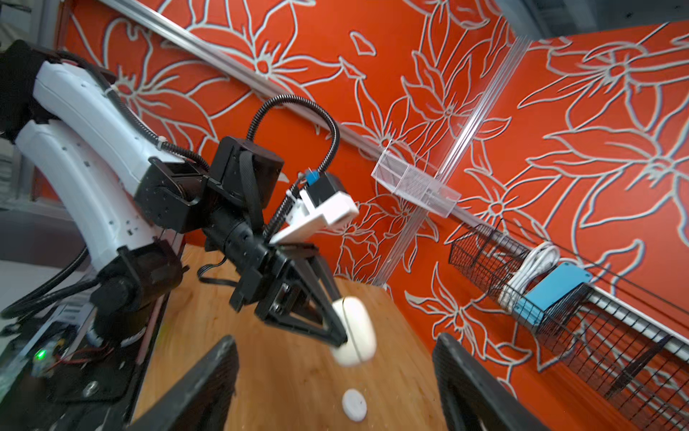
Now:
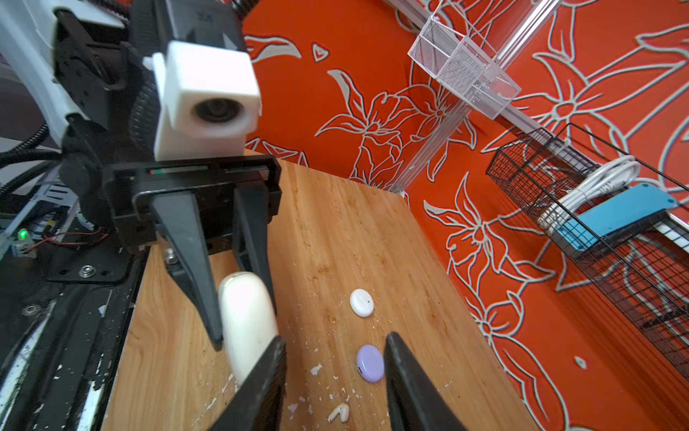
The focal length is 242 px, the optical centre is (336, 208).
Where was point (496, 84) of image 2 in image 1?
[442, 192]
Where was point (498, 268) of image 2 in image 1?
[483, 354]
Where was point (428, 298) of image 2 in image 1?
[422, 395]
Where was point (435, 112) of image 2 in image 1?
[400, 213]
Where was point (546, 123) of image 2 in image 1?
[487, 218]
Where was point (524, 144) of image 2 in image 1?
[475, 236]
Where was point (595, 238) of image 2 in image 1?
[541, 312]
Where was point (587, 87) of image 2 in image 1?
[506, 192]
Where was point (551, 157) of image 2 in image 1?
[497, 245]
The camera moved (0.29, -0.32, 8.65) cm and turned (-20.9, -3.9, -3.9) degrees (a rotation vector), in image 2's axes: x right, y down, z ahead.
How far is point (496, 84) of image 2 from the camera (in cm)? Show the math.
In image 1: (442, 192)
Lens distortion: small, but non-square pixels can throw off triangulation
Estimated depth ≈ 56.4 cm
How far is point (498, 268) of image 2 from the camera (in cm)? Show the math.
In image 1: (483, 354)
Lens distortion: small, but non-square pixels can throw off triangulation
Estimated depth ≈ 63.3 cm
